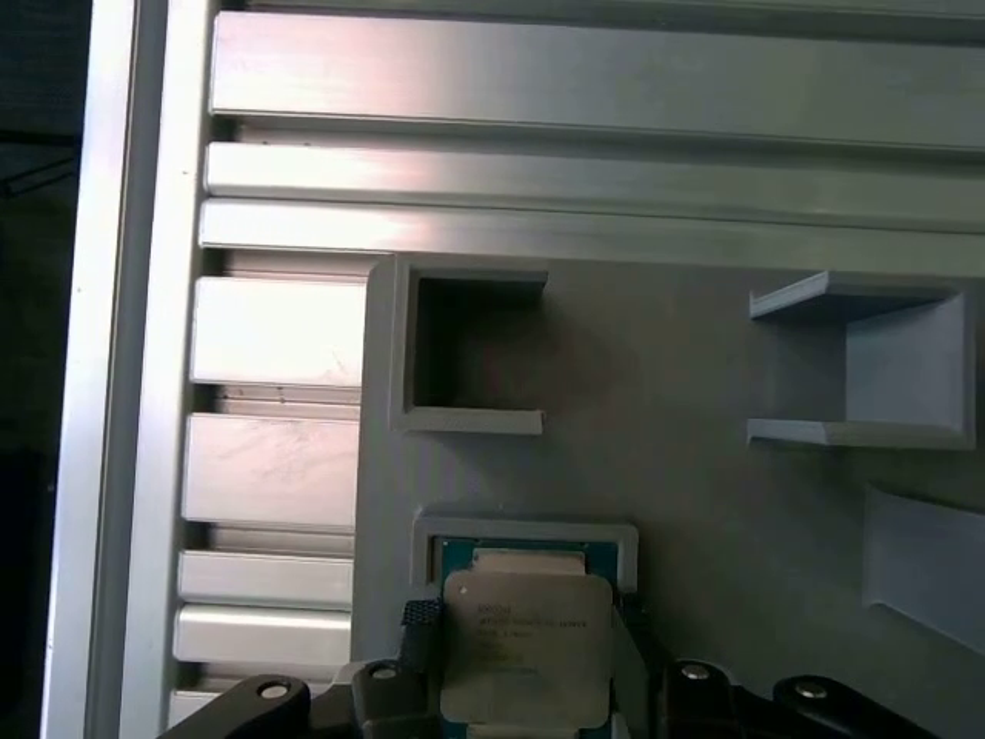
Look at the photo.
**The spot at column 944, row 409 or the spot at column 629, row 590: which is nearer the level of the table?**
the spot at column 629, row 590

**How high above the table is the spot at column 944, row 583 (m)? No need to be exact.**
roughly 0.03 m

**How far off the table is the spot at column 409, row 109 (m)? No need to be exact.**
roughly 0.00 m

